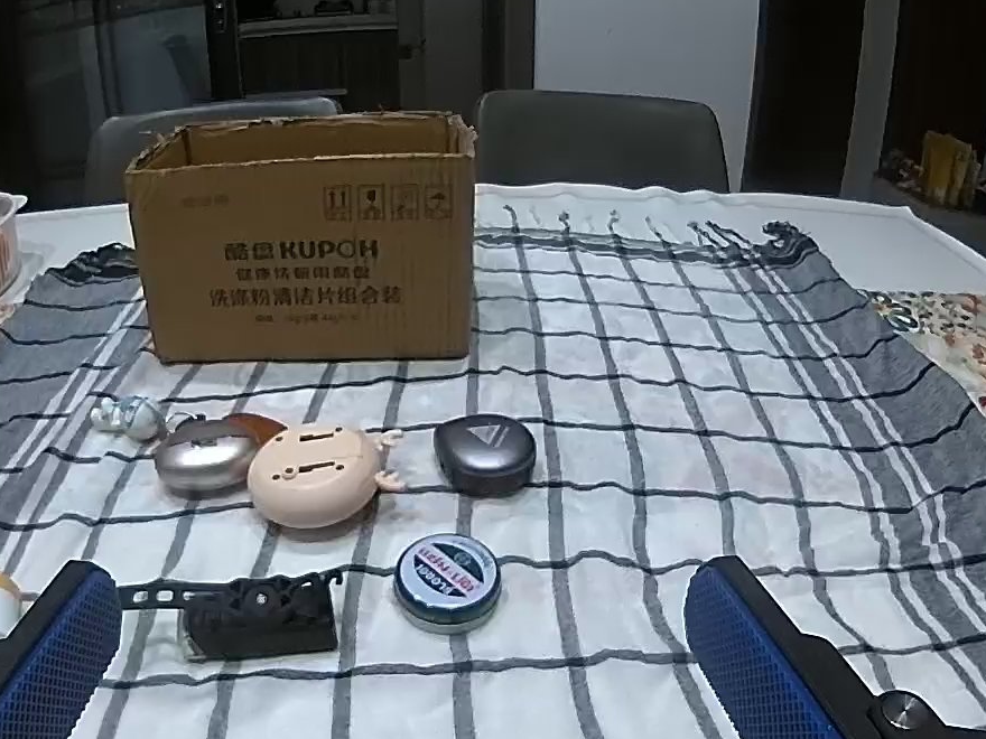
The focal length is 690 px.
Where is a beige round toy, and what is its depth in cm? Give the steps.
Location: (312, 477)
Edges: (248, 475), (396, 475)
Apparent span = 396 - 248 = 148 px
Real span: about 7.6 cm
Depth = focal length * real span / apparent span = 690 * 7.6 / 148 = 35.4 cm
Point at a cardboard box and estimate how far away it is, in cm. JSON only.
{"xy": [306, 235], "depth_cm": 43.8}
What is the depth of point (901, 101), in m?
2.13
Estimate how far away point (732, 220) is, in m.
0.75
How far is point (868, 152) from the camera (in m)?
2.37
